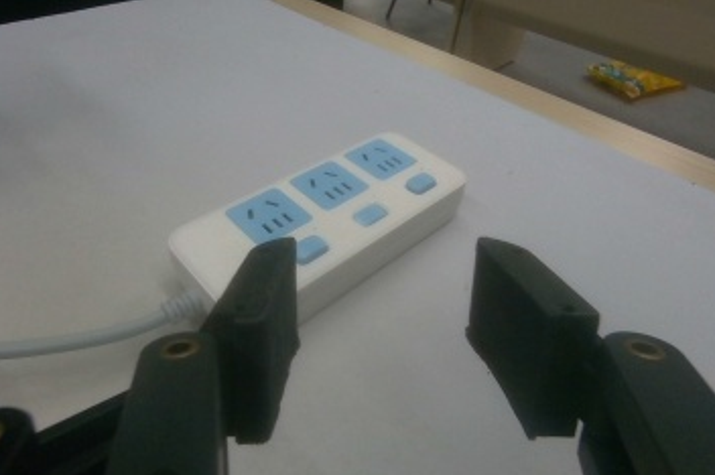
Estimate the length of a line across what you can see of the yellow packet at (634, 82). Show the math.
Physical size ≈ 34.4 cm
Edges: (587, 68), (661, 91)
Apparent size = √((661 − 587)² + (91 − 68)²) = 77 px
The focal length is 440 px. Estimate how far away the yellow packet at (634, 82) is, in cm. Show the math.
Distance from the camera = focal length × physical size / apparent size = 440 × 34.4 / 77 = 196.6 cm
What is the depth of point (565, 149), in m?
0.351
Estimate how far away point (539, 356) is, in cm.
7.3
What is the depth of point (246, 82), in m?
0.399
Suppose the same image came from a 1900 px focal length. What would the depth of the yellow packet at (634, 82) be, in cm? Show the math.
Distance from the camera = focal length × physical size / apparent size = 1900 × 34.4 / 77 = 848.8 cm
